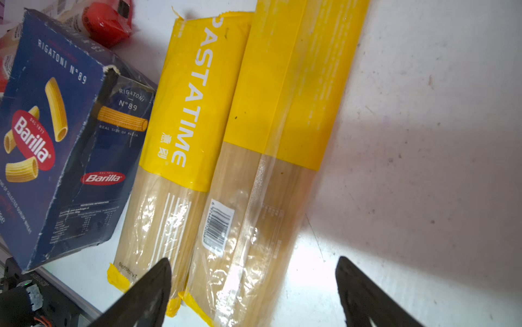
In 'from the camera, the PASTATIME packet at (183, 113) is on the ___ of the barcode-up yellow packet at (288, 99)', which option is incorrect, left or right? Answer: right
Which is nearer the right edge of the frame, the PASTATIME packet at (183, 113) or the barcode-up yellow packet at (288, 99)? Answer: the barcode-up yellow packet
